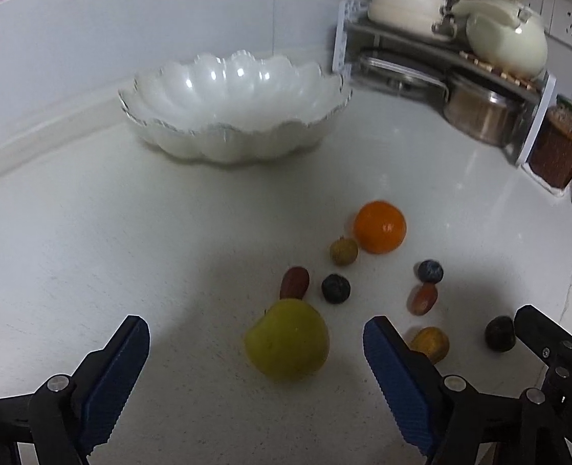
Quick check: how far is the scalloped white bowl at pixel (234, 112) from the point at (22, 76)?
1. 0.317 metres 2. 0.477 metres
1
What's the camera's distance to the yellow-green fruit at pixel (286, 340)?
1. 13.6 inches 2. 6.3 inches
2
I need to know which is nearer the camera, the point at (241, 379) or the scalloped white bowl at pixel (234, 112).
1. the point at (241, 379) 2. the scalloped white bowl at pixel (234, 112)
1
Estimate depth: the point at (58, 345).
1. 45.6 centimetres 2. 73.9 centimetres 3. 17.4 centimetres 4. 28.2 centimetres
3
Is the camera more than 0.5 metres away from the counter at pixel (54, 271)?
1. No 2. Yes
1
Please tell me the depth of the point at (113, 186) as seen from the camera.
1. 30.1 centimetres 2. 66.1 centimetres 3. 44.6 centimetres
1
